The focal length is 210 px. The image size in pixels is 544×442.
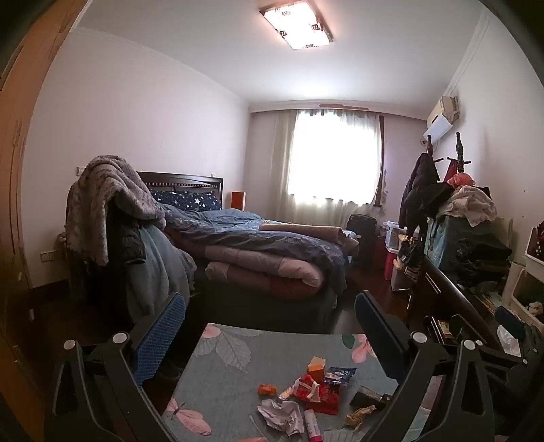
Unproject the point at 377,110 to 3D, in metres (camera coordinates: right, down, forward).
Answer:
(1.722, -1.941, 2.535)

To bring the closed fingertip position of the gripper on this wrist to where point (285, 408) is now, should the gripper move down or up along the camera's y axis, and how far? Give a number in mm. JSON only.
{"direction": "down", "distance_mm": 315}

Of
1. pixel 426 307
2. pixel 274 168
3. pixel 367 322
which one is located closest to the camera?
pixel 367 322

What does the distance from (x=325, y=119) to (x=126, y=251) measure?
3.42 meters

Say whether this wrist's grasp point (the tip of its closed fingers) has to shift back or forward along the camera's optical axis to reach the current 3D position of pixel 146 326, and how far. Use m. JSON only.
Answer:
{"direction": "back", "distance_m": 0.057}

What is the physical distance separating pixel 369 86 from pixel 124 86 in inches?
117.53

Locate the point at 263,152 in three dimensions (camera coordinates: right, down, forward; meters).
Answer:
(-0.090, -1.457, 3.544)

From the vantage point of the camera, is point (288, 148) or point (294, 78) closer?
point (294, 78)

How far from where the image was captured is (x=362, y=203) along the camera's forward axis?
9.761ft

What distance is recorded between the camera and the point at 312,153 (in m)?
3.19

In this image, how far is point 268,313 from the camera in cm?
85.0

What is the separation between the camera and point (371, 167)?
9.291 feet

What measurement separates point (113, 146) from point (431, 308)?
114.57 inches

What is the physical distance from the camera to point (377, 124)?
266.7 centimetres

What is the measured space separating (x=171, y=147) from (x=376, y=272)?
3.17 metres

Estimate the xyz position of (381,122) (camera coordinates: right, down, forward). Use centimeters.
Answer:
(181.6, -178.3, 263.4)

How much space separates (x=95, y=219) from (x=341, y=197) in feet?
10.39

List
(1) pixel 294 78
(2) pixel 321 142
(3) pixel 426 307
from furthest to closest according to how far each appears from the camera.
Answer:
(2) pixel 321 142, (1) pixel 294 78, (3) pixel 426 307

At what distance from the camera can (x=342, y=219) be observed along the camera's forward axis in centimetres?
314.0

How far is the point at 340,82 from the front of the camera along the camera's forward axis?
7.117 ft

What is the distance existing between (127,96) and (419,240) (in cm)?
322.2

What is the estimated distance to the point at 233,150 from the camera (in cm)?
334.5

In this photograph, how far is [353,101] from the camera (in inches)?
105.15

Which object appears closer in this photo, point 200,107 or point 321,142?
point 200,107

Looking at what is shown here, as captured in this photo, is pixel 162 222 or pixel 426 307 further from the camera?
pixel 426 307

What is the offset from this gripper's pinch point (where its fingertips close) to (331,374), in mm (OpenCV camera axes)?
(136, 269, 229)

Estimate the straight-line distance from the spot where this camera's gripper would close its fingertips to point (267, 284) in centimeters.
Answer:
73.9
